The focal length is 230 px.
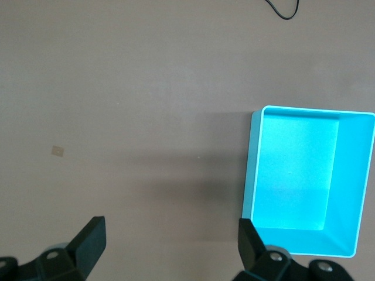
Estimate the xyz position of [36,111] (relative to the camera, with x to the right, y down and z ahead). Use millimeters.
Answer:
(-374, -73, 549)

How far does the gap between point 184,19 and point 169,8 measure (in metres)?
0.043

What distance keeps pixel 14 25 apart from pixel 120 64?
261 mm

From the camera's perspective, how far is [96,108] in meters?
0.550

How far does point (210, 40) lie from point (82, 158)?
1.391 feet

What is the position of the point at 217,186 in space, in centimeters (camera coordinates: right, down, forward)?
(7.1, 11.6, 57.4)

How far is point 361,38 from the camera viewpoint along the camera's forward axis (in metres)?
0.539

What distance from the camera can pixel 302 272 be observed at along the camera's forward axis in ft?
0.330

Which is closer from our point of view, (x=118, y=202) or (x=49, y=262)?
(x=49, y=262)

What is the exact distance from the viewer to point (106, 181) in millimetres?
569

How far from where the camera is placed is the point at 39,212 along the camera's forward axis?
576mm

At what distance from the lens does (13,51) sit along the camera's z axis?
21.04 inches

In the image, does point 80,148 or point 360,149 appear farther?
point 80,148

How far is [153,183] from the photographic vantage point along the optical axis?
571mm

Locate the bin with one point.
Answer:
(258, 169)

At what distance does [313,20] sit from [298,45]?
0.066 metres

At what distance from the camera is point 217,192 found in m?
0.576

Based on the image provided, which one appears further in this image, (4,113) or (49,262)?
(4,113)
